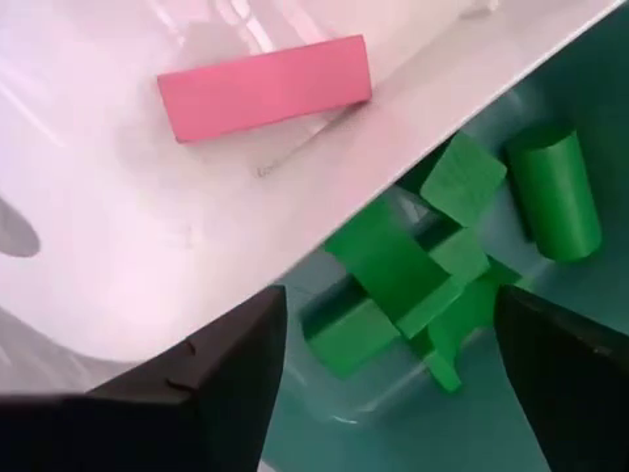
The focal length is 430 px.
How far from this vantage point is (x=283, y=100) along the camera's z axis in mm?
163

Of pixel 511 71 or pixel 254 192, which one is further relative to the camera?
pixel 254 192

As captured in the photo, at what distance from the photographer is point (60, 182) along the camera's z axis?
0.171 meters

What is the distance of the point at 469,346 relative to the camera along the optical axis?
226 millimetres

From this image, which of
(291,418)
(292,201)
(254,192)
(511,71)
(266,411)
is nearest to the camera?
(266,411)

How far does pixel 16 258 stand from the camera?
176 mm

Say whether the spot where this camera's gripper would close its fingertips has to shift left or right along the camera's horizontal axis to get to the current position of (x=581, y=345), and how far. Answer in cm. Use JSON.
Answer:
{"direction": "right", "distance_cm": 2.7}

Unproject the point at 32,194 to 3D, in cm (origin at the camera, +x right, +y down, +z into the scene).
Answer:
(-10.7, -1.6, 17.0)

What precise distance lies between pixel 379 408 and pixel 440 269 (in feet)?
0.325

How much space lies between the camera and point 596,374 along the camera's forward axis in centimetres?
6.5

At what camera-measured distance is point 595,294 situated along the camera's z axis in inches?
7.95

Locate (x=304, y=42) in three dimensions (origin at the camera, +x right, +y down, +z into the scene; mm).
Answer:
(-4, -77, 170)

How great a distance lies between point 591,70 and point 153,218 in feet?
0.615

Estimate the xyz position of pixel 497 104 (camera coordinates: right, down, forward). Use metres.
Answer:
(0.086, -0.062, 0.194)

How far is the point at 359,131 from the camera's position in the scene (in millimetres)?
156

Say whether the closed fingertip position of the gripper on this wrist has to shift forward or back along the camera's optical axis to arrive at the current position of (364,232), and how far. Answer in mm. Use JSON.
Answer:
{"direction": "forward", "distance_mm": 76}

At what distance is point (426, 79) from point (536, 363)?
0.357 feet

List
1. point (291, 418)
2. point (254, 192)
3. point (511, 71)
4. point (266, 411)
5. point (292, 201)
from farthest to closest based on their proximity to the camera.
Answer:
point (291, 418) > point (254, 192) > point (292, 201) > point (511, 71) > point (266, 411)

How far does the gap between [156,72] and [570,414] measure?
0.168 m

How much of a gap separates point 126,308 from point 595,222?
22.0 centimetres

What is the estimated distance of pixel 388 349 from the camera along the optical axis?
224 mm

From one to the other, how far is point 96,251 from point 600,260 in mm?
237

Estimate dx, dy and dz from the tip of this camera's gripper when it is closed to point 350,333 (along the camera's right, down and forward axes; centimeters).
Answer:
(-0.1, 2.7, 9.4)

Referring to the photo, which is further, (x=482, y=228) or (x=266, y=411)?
(x=482, y=228)

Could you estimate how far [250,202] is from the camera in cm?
17.6

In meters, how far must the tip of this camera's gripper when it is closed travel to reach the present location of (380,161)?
0.045

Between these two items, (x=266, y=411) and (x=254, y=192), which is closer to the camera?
(x=266, y=411)
